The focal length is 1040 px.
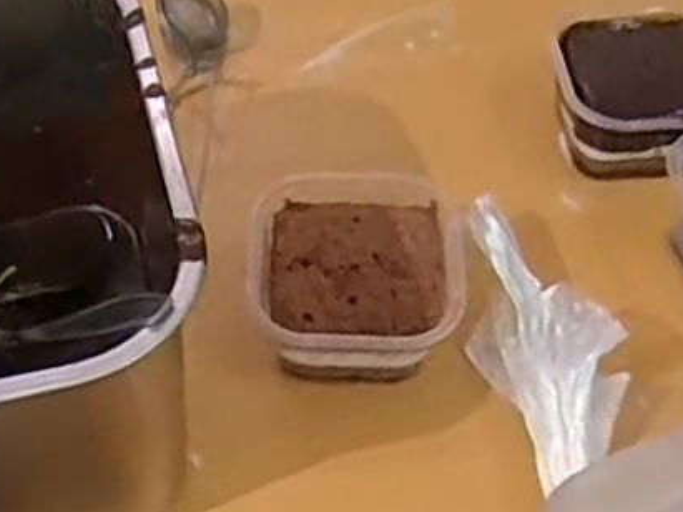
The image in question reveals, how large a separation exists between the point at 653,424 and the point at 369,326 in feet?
0.379

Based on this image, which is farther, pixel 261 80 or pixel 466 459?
pixel 261 80

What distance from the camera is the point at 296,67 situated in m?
0.510

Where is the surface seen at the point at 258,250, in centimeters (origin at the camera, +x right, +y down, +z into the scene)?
(-3.1, -0.2, 39.0)

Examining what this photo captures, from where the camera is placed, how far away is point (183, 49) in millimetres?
491

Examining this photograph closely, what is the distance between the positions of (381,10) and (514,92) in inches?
3.38

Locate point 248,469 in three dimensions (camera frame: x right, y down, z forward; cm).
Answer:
(-3.4, 7.8, 37.8)

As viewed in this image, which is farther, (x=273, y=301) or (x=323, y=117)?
(x=323, y=117)

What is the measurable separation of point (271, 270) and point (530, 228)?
12.6 centimetres

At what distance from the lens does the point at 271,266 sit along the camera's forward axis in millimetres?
387

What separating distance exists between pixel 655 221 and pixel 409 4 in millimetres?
176

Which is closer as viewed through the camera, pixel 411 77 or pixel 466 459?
pixel 466 459

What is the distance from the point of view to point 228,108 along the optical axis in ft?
1.590

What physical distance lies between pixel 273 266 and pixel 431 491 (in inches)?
3.88

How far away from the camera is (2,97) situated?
370mm

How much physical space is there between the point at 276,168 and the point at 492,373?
133 mm

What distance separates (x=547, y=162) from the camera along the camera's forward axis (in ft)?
1.564

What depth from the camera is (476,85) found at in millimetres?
505

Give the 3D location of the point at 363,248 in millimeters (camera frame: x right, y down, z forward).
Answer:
(8, -3, 393)

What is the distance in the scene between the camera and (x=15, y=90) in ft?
1.209

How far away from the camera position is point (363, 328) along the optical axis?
0.373 metres
